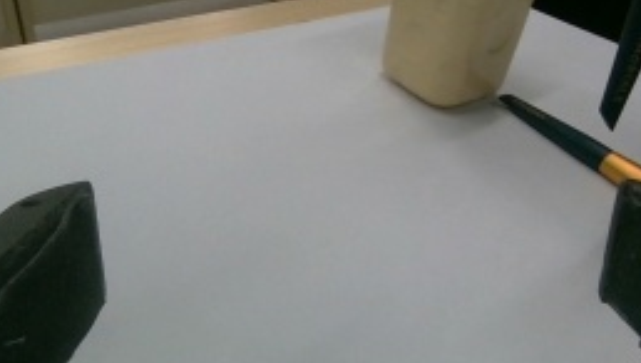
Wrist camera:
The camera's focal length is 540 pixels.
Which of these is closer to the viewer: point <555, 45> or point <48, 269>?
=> point <48, 269>
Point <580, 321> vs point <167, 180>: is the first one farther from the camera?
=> no
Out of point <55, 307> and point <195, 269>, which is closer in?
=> point <55, 307>
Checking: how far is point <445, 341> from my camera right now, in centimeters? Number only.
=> 25.2
